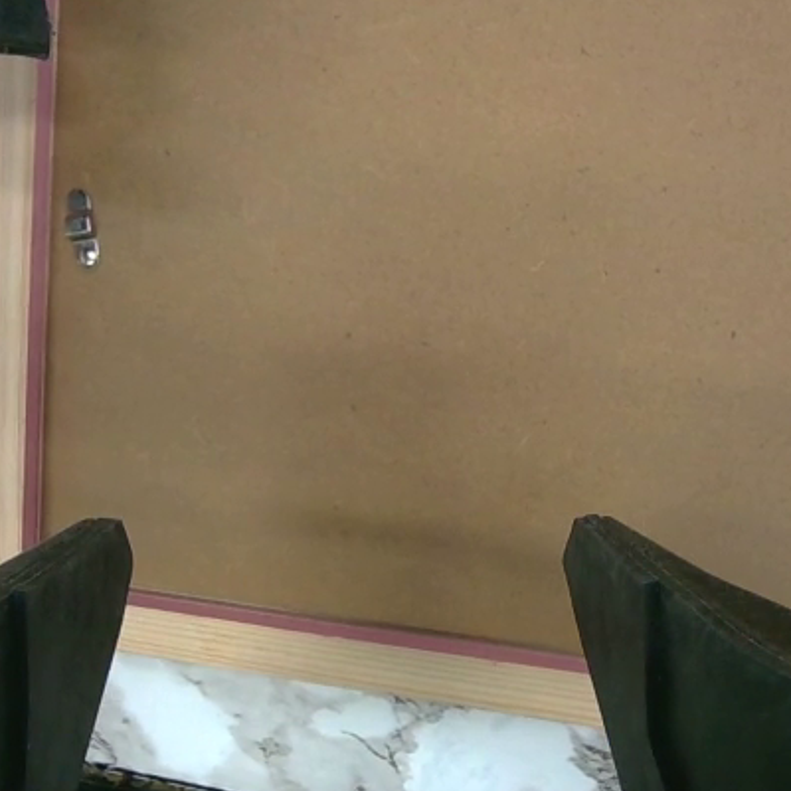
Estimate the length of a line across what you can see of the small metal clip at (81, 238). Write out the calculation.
True size ~ 2.2 cm
Edges: (74, 190), (86, 266)
Apparent size = sqrt((86 - 74)**2 + (266 - 190)**2) = 77 px
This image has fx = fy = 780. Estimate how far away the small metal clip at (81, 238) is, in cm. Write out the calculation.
Distance = focal length * true size / apparent size = 780 * 2.2 / 77 = 22.3 cm
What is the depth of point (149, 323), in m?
0.22
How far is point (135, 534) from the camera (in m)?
0.23
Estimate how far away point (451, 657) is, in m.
0.22
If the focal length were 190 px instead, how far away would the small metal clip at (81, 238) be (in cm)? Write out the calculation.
Distance = focal length * true size / apparent size = 190 * 2.2 / 77 = 5.4 cm
